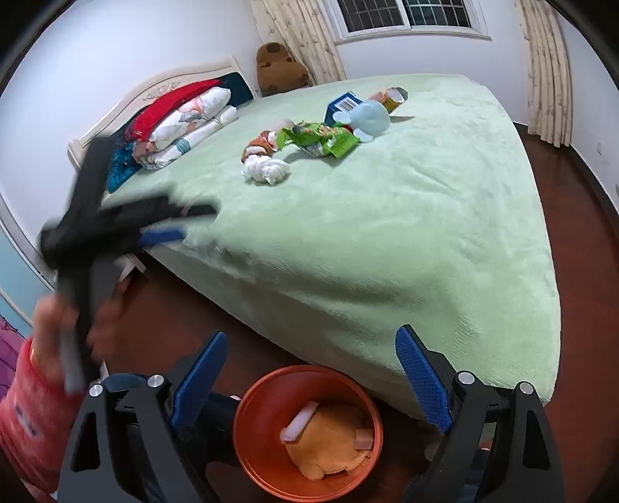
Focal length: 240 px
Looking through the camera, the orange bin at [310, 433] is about 41.1 cm away.
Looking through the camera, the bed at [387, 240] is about 17.8 cm away.
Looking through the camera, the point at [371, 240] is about 18.3 cm away.
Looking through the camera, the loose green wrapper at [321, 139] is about 28.4 cm away.
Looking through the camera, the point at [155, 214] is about 14.8 cm away.
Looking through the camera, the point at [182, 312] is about 101.2 cm away.
